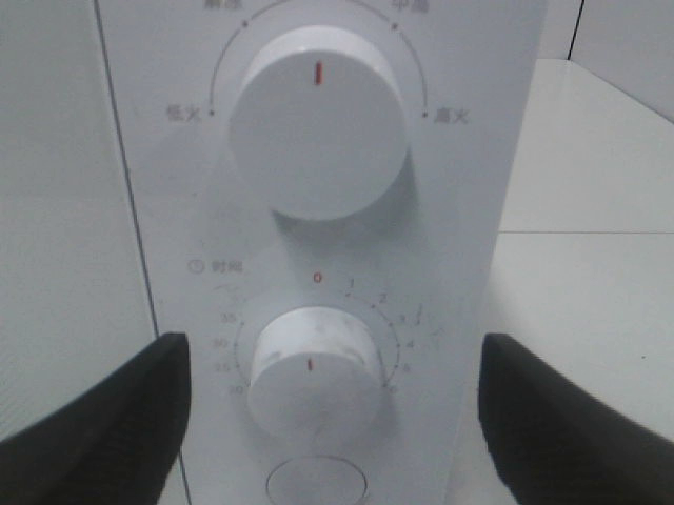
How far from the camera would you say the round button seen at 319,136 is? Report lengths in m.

It's 0.107 meters away.

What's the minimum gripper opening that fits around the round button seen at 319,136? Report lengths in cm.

It measures about 3.5 centimeters.

